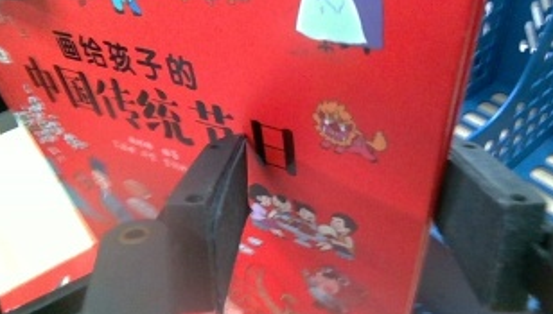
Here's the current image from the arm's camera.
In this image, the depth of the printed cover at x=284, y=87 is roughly 8.6 centimetres.
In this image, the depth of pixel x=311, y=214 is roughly 11.1 centimetres.
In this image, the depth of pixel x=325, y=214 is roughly 10.6 centimetres.
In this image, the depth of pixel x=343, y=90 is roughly 7.9 centimetres.
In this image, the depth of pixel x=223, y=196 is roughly 7.9 centimetres.
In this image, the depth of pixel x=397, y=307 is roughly 11.9 centimetres.
